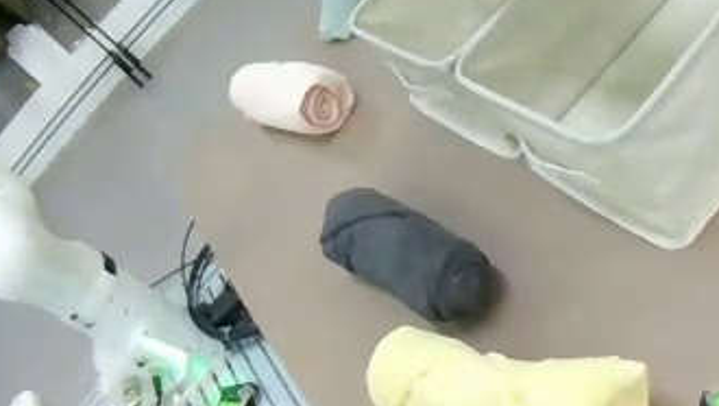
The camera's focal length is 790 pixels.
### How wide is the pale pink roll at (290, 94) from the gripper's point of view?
Something like 9 centimetres.

